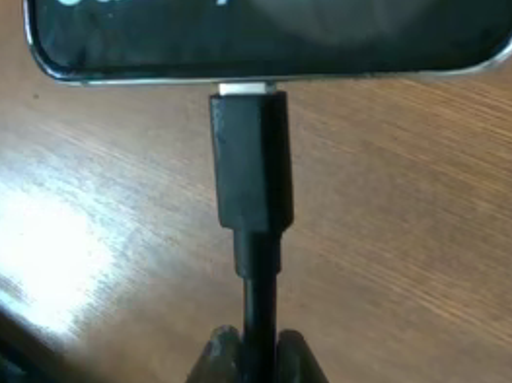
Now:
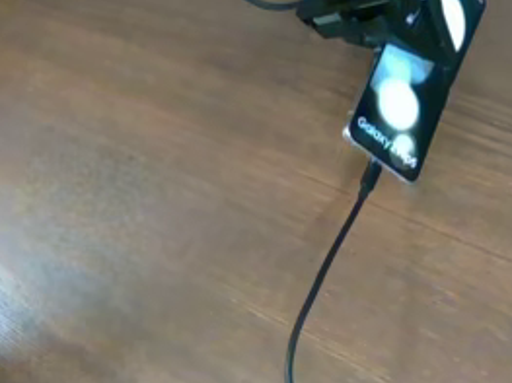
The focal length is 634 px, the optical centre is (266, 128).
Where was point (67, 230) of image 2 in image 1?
[161, 192]
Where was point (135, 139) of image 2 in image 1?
hidden
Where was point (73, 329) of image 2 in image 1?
[193, 321]
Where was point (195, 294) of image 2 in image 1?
[342, 280]
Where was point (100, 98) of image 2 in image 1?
hidden
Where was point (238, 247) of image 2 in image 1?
[393, 214]
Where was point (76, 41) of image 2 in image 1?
out of view
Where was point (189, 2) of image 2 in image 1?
out of view
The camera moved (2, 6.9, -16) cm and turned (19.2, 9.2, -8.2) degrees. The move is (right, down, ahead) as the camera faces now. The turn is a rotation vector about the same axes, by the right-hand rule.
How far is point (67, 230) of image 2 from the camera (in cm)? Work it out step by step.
Same point in image 1: (161, 192)
Lens distortion: small
Corrected for the turn = (161, 192) rotated by (-19.2, -9.2, 8.2) degrees = (10, 404)
Shift in y = 404 − 230 = 174 px
Pixels from centre = 404 − 128 = 276 px
Depth = (focal length × move down − pixels from centre × move ahead) / shift = (634 × 6.9 − 276 × (-16)) / 174 = (4374.6 − (-4416)) / 174 = 8790.6 / 174 = 50.5 cm
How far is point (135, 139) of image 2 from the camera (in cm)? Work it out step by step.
Same point in image 1: hidden, so can't triangulate
Depth by eye ≈ 52.7 cm
